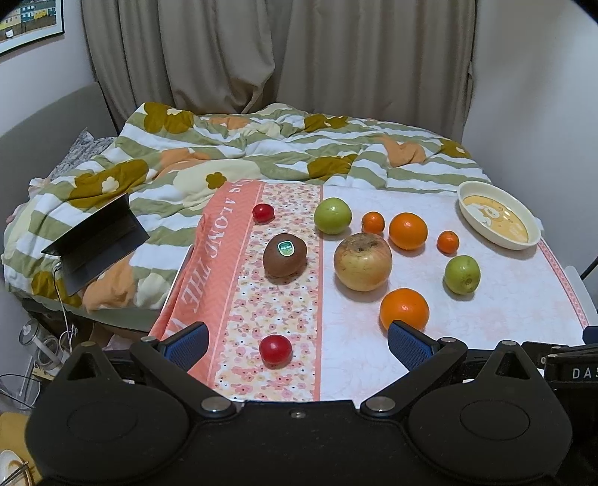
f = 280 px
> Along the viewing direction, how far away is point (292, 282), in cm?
It's 35.9 centimeters away.
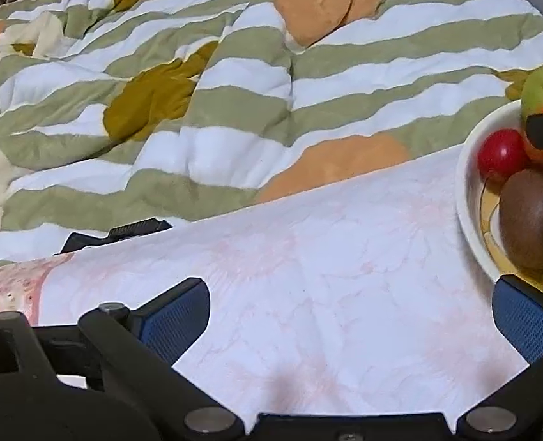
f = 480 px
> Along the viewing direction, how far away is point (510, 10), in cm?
It's 71.0 centimeters away.
